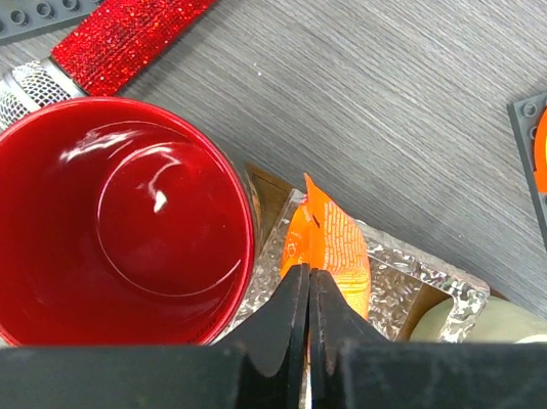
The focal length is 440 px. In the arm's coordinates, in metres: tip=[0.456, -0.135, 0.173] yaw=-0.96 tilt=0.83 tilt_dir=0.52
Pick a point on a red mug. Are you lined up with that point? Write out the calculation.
Red mug: at (104, 217)
Spot straight below the gripper: (284, 241)
Gap right in the image ≈ -0.105 m
Gap up in the image ≈ 0.017 m
Image right, in the arm's axes = (cos(yaw), sin(yaw)) = (cos(-0.96), sin(-0.96)) = (0.574, -0.819)
Image up, in the arm's axes = (-sin(yaw), cos(yaw)) = (0.819, 0.574)
Move = gap right × image right + gap up × image up = -0.105 × (0.574, -0.819) + 0.017 × (0.819, 0.574) = (-0.046, 0.096) m
Goal = tip + move = (0.456, -0.135) + (-0.046, 0.096) = (0.410, -0.039) m
Length of the move = √((-0.046)² + 0.096²) = 0.106 m
Lined up (within 0.02 m)? 0.106 ≥ 0.02, so no
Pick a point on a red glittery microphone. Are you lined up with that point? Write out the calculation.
Red glittery microphone: at (153, 7)
Spot straight below the gripper: (284, 241)
Gap right in the image ≈ -0.076 m
Gap up in the image ≈ 0.136 m
Image right, in the arm's axes = (cos(yaw), sin(yaw)) = (cos(-0.96), sin(-0.96)) = (0.574, -0.819)
Image up, in the arm's axes = (-sin(yaw), cos(yaw)) = (0.819, 0.574)
Move = gap right × image right + gap up × image up = -0.076 × (0.574, -0.819) + 0.136 × (0.819, 0.574) = (0.068, 0.140) m
Goal = tip + move = (0.456, -0.135) + (0.068, 0.140) = (0.524, 0.005) m
Length of the move = √(0.068² + 0.140²) = 0.156 m
Lined up (within 0.02 m)? 0.156 ≥ 0.02, so no
